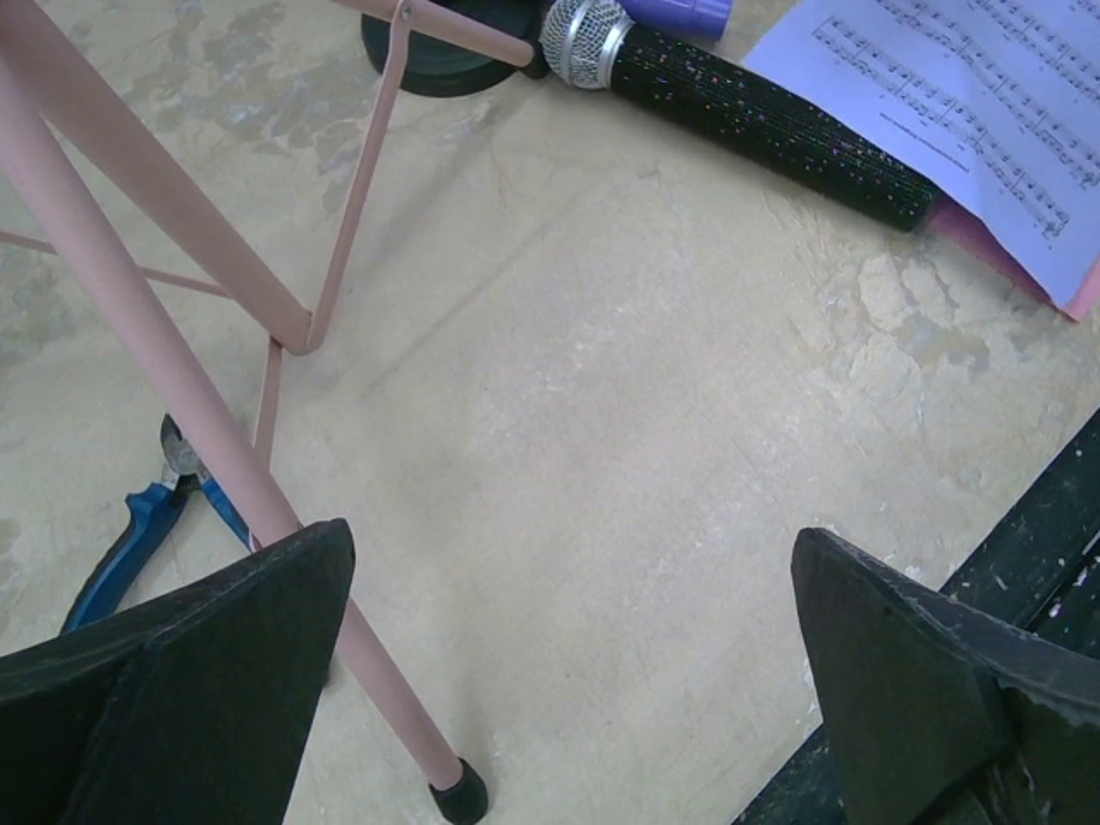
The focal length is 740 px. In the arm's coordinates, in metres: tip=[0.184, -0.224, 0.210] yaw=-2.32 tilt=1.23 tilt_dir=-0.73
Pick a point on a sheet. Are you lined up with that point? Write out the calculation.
Sheet: pixel (1040, 102)
Going straight down, the gripper lands at: (613, 640)
Offset right in the image ≈ 0.240 m
Offset up in the image ≈ 0.287 m
Image right, in the arm's axes = (cos(yaw), sin(yaw)) = (cos(-2.32), sin(-2.32)) = (-0.681, -0.732)
Image up, in the arm's axes = (-sin(yaw), cos(yaw)) = (0.732, -0.681)
Move = offset right * image right + offset up * image up = 0.240 * (-0.681, -0.732) + 0.287 * (0.732, -0.681) = (0.047, -0.371) m
New position = tip + move = (0.184, -0.224) + (0.047, -0.371) = (0.231, -0.595) m
Length of the move = sqrt(0.047^2 + (-0.371)^2) = 0.374 m
Lined up (within 0.02 m)? 0.374 >= 0.02, so no
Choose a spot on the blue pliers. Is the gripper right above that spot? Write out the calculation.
Blue pliers: pixel (155, 507)
Going straight down, the gripper lands at: (613, 640)
Offset right in the image ≈ -0.212 m
Offset up in the image ≈ 0.056 m
Image right, in the arm's axes = (cos(yaw), sin(yaw)) = (cos(-2.32), sin(-2.32)) = (-0.681, -0.732)
Image up, in the arm's axes = (-sin(yaw), cos(yaw)) = (0.732, -0.681)
Move = offset right * image right + offset up * image up = -0.212 * (-0.681, -0.732) + 0.056 * (0.732, -0.681) = (0.185, 0.117) m
New position = tip + move = (0.184, -0.224) + (0.185, 0.117) = (0.369, -0.107) m
Length of the move = sqrt(0.185^2 + 0.117^2) = 0.219 m
Lined up (within 0.02 m)? 0.219 >= 0.02, so no
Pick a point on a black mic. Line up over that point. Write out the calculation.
Black mic: pixel (605, 52)
Going straight down, the gripper lands at: (613, 640)
Offset right in the image ≈ -0.003 m
Offset up in the image ≈ 0.302 m
Image right, in the arm's axes = (cos(yaw), sin(yaw)) = (cos(-2.32), sin(-2.32)) = (-0.681, -0.732)
Image up, in the arm's axes = (-sin(yaw), cos(yaw)) = (0.732, -0.681)
Move = offset right * image right + offset up * image up = -0.003 * (-0.681, -0.732) + 0.302 * (0.732, -0.681) = (0.223, -0.203) m
New position = tip + move = (0.184, -0.224) + (0.223, -0.203) = (0.407, -0.427) m
Length of the move = sqrt(0.223^2 + (-0.203)^2) = 0.302 m
Lined up before moving (within 0.02 m)? 0.302 >= 0.02, so no
